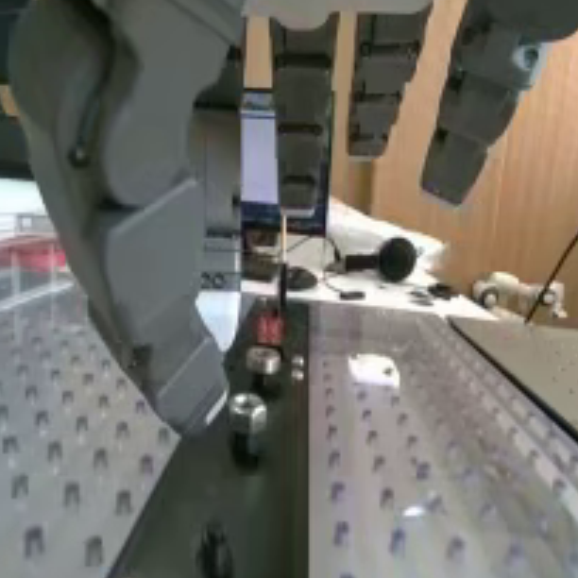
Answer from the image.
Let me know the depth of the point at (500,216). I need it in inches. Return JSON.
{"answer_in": 104.6}
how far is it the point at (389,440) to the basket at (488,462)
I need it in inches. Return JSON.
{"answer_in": null}
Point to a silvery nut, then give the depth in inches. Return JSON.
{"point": [250, 415], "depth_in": 8.1}
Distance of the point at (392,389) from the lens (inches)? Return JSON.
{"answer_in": 12.6}
